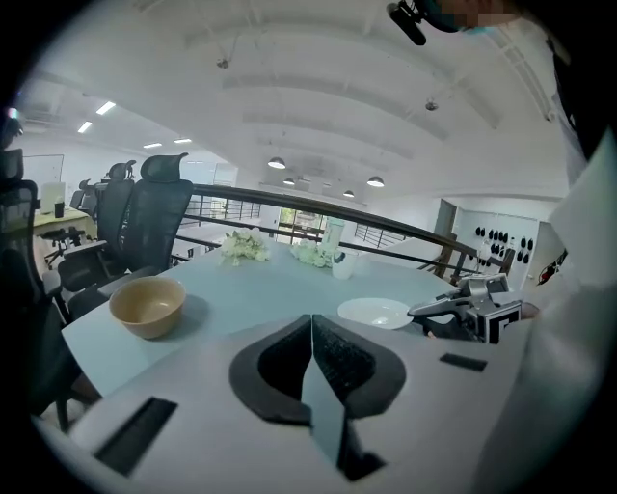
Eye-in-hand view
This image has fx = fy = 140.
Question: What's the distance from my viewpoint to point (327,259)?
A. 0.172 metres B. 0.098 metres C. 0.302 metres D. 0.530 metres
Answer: D

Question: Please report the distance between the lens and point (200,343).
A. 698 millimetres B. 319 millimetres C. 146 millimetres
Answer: C

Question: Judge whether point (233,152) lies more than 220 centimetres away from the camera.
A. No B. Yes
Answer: B

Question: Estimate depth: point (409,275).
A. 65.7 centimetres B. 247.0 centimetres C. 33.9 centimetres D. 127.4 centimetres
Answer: A

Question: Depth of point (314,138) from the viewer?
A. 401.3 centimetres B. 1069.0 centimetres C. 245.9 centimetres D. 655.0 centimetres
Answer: A

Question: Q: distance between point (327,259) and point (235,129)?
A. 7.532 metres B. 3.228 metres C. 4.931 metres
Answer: C

